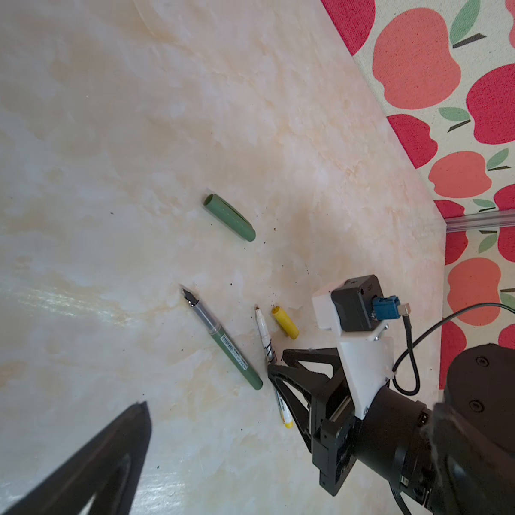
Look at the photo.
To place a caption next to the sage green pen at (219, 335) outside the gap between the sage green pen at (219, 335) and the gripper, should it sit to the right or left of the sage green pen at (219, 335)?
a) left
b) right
a)
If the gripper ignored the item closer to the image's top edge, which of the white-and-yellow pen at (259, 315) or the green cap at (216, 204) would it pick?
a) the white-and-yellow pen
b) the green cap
a)
